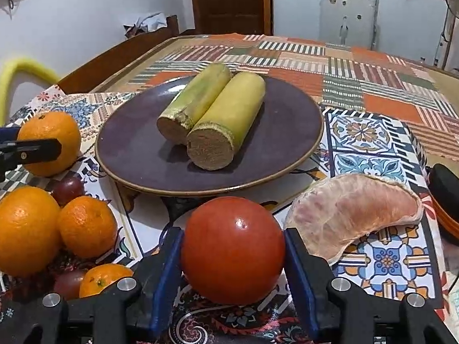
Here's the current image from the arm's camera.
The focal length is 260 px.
Please estimate how far the red tomato at (232, 254) lies from the dark plate at (286, 131). Give it in cm. Roughly is fine. -> 14
Give me the width of the red tomato at (232, 254), please. Give it in cm. Roughly is fine. -> 4
What's the depth to the dark plate, in cm? Roughly is fine. -> 21
